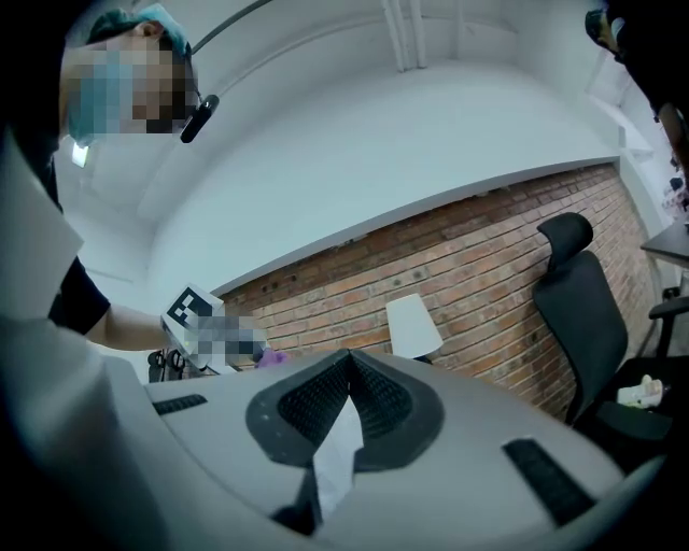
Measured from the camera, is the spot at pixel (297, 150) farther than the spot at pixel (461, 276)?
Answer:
Yes
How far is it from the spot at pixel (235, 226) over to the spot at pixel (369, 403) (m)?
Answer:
About 1.031 metres.
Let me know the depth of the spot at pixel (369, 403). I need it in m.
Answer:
Approximately 0.080 metres.
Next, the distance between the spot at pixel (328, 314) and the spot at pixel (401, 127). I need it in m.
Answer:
About 0.958 metres apart.
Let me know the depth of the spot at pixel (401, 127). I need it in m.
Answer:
Roughly 0.624 metres from the viewpoint.
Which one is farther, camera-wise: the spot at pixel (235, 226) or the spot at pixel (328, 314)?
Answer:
It's the spot at pixel (235, 226).
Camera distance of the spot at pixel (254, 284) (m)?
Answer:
I'd say 0.839 metres.
